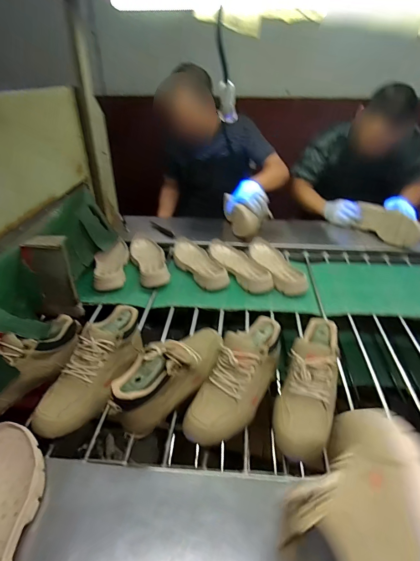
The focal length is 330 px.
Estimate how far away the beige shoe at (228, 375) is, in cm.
65.2
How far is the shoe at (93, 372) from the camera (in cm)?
66.9
